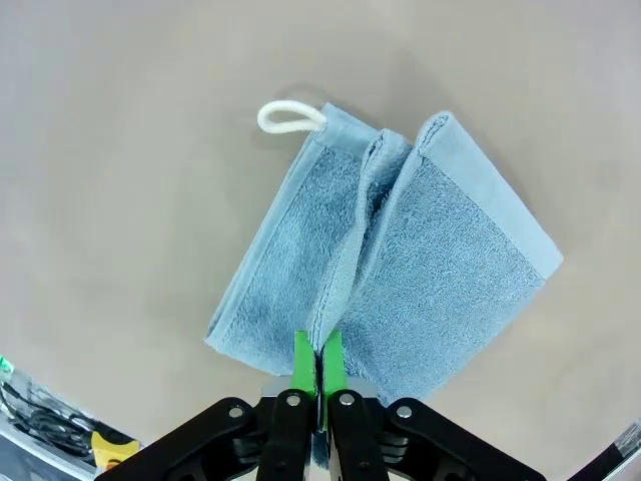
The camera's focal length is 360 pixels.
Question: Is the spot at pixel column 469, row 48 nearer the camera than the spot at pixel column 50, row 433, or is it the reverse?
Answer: the spot at pixel column 469, row 48

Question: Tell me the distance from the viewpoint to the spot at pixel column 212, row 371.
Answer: 254 millimetres

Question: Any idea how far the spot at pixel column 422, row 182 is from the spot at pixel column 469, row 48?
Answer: 84 millimetres

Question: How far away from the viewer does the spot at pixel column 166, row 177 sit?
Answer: 190 millimetres

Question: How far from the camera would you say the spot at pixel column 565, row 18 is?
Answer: 154 millimetres

